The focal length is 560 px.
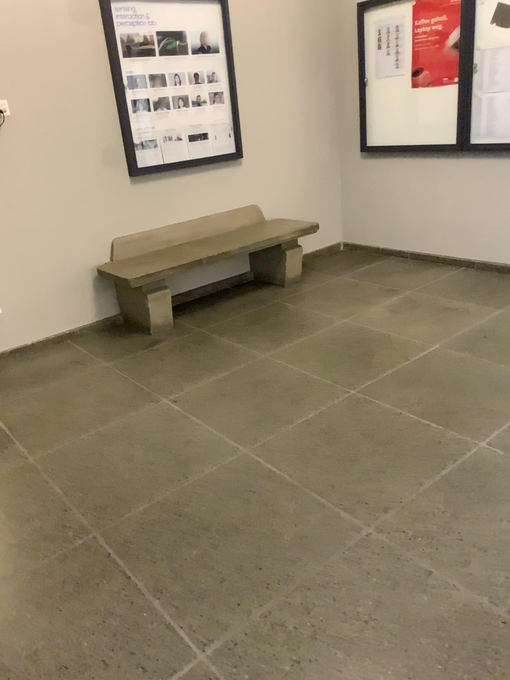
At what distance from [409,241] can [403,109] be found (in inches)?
41.7

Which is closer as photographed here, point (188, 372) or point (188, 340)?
point (188, 372)

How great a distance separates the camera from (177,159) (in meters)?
4.09

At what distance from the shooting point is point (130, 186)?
3924mm

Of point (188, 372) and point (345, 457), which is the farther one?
point (188, 372)

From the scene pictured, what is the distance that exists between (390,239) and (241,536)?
3.62 metres

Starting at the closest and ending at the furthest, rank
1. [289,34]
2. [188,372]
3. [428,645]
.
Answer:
[428,645] → [188,372] → [289,34]

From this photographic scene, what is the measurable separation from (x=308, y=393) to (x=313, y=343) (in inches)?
24.5

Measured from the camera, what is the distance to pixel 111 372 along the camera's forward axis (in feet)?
10.8

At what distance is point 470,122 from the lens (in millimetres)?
4055

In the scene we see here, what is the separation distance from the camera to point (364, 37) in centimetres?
445

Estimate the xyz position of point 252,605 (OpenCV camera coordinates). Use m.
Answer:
(0.00, 0.80, 1.64)

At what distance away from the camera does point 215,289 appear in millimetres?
4453

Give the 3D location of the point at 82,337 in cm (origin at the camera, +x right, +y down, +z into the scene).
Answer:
(-117, 3, 385)

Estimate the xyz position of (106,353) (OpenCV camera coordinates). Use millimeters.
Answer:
(-933, 131, 3564)

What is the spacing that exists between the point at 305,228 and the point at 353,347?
1435 mm

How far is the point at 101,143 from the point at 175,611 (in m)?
3.03

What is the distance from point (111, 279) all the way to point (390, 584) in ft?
9.18

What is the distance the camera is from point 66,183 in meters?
3.64

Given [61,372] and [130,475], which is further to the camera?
[61,372]

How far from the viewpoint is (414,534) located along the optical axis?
185 cm

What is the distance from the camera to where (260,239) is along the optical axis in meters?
4.16

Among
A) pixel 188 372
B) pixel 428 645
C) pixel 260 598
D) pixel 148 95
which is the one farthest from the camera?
pixel 148 95
